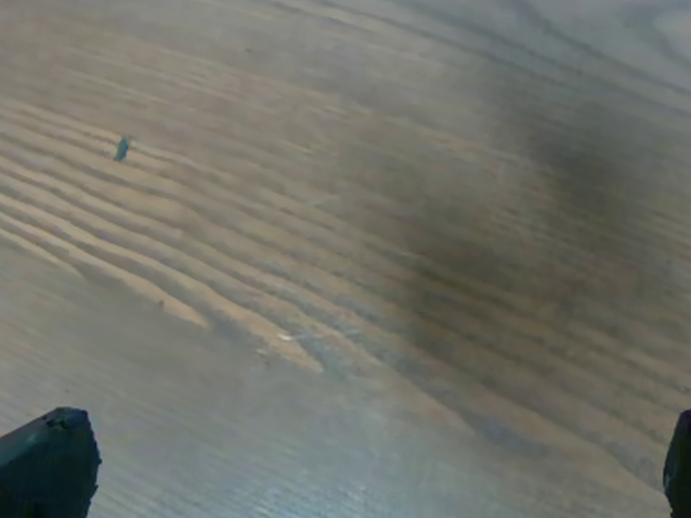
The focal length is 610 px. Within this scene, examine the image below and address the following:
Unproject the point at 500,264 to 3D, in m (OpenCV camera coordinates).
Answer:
(0.077, 0.003, 0.298)

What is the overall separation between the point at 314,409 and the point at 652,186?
204mm

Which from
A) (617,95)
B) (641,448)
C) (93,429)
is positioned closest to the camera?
(641,448)

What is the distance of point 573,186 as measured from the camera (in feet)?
1.010

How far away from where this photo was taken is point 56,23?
38.1 centimetres

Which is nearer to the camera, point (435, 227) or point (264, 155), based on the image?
point (435, 227)

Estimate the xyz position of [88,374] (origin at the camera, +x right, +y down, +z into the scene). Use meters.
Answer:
(-0.125, 0.056, 0.302)

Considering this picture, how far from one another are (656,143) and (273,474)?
0.837 ft

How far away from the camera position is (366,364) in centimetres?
28.9

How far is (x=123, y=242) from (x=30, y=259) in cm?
5.1

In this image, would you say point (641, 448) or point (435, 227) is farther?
point (435, 227)

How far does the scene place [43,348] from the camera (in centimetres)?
30.9

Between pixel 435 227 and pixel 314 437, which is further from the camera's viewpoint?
pixel 435 227

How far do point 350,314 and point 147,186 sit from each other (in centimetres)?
13.4

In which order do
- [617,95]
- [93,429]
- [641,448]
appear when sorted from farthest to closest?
[617,95], [93,429], [641,448]

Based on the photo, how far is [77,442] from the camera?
9.8cm

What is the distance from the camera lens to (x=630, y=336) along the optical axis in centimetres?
28.0

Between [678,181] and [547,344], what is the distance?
114mm

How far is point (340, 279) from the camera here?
0.998ft

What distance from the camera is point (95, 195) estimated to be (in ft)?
1.100

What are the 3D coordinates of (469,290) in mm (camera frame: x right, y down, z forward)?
(61, 15, 295)

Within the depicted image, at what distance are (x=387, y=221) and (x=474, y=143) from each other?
0.065 meters

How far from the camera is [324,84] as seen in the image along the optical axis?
345 millimetres
